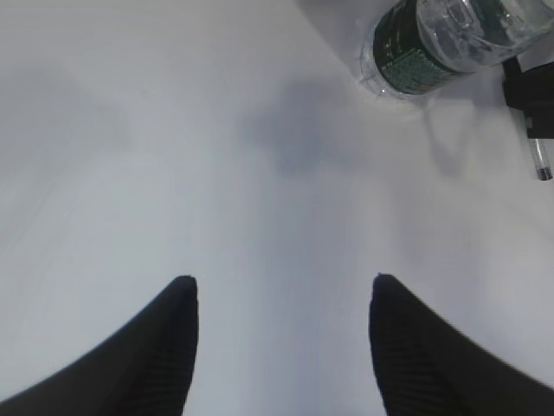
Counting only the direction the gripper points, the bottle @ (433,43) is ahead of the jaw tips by fifteen centimetres.
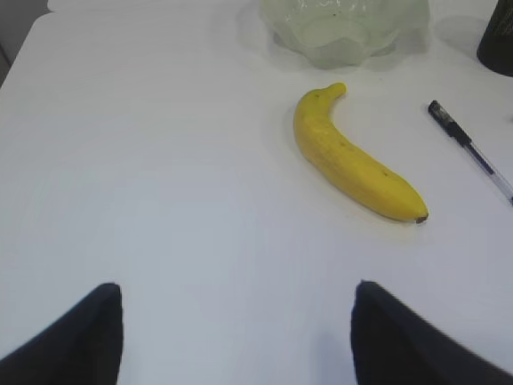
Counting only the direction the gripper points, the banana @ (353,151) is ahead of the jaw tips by thirty-one centimetres.
